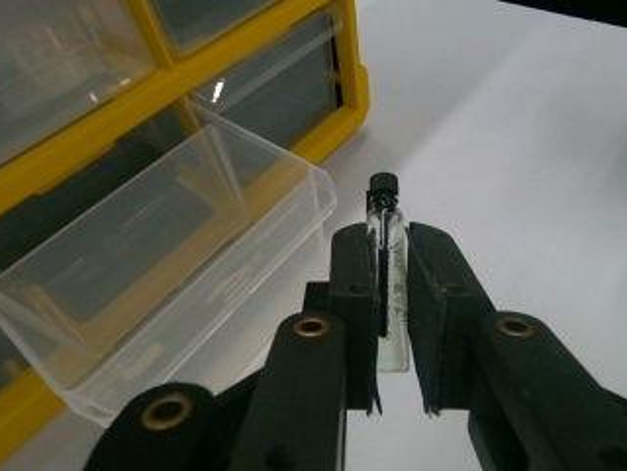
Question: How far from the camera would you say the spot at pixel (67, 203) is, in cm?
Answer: About 21.3 centimetres

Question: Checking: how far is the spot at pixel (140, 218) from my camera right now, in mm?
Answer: About 235 millimetres

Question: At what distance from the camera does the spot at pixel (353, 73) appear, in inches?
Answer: About 11.9 inches

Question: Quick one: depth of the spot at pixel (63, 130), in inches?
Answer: About 7.5 inches

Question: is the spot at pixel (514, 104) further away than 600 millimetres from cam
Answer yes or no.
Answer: No

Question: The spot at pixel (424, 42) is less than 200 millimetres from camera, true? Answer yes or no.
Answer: No

